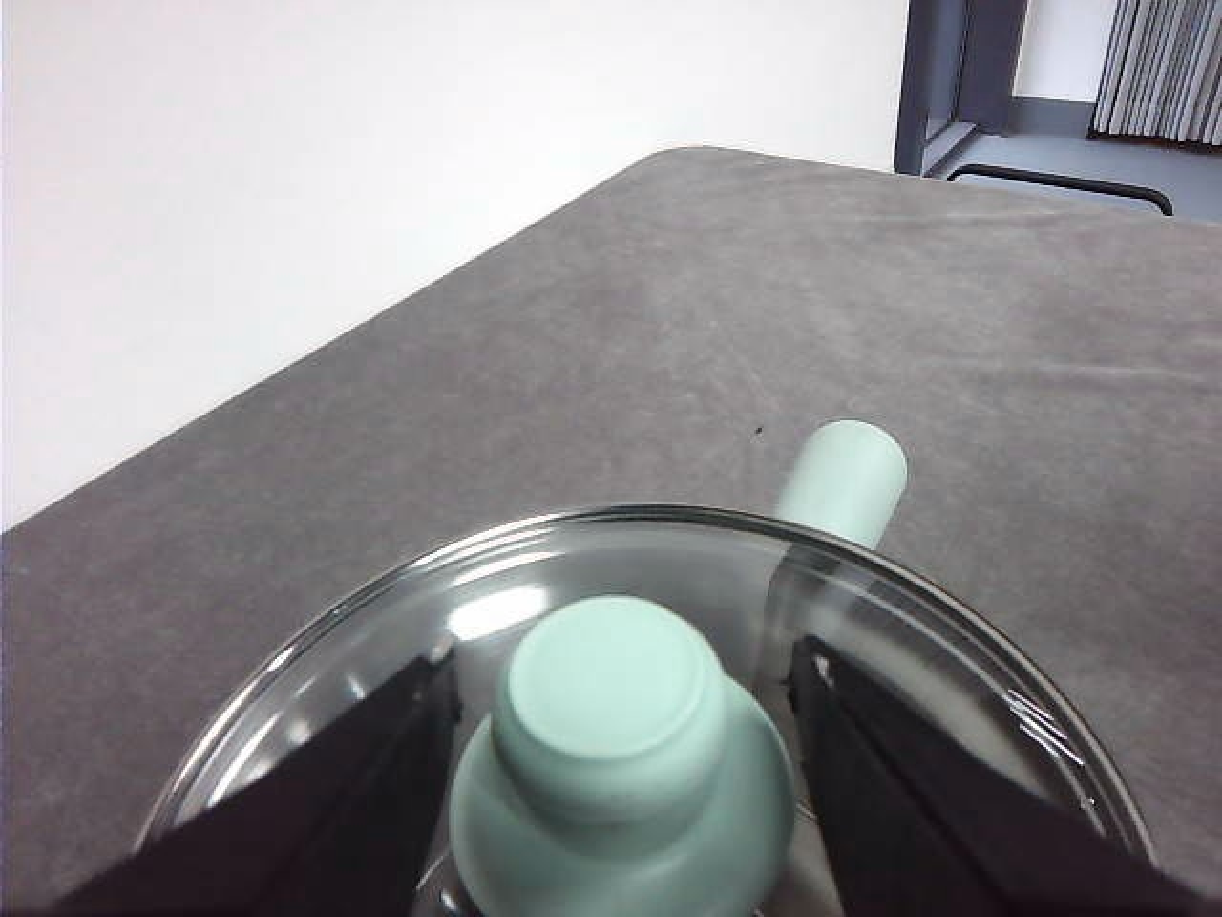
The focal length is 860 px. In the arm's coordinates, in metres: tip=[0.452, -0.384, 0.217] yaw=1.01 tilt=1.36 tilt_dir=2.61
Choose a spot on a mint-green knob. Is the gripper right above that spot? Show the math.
Mint-green knob: at (621, 734)
Spot straight below the gripper: (632, 668)
Gap right in the image ≈ -0.001 m
Gap up in the image ≈ -0.016 m
Image right, in the arm's axes = (cos(yaw), sin(yaw)) = (cos(1.01), sin(1.01)) = (0.532, 0.847)
Image up, in the arm's axes = (-sin(yaw), cos(yaw)) = (-0.847, 0.532)
Move = gap right × image right + gap up × image up = -0.001 × (0.532, 0.847) + (-0.016) × (-0.847, 0.532) = (0.013, -0.009) m
Goal = tip + move = (0.452, -0.384) + (0.013, -0.009) = (0.465, -0.393) m
Distance to move = √(0.013² + (-0.009)²) = 0.016 m
Lined up (within 0.02 m)? 0.016 < 0.02, so yes
